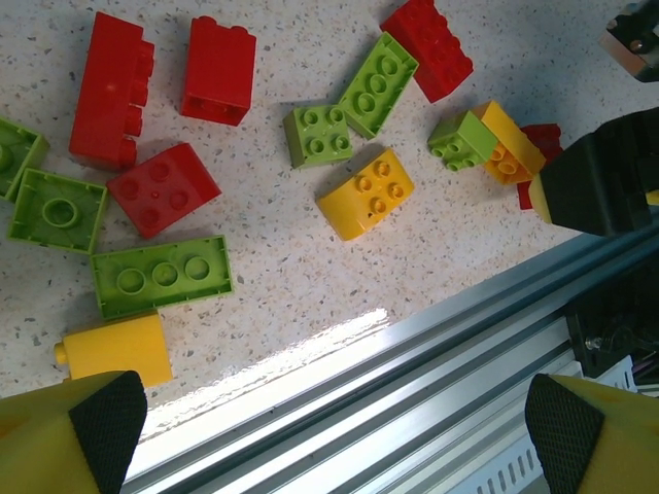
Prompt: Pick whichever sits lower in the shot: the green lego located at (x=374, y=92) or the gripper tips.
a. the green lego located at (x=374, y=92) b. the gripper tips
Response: b

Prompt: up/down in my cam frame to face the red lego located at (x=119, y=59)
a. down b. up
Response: b

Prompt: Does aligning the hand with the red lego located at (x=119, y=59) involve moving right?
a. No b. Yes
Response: a

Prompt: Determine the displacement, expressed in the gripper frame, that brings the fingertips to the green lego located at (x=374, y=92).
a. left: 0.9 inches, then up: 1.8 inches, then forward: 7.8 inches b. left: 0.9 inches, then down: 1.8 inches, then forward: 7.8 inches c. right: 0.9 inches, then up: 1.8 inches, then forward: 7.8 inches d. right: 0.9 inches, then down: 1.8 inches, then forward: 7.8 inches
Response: c

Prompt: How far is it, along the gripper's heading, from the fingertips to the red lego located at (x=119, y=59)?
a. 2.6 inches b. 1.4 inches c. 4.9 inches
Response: c

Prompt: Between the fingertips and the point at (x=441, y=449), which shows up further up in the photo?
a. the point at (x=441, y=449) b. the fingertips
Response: b

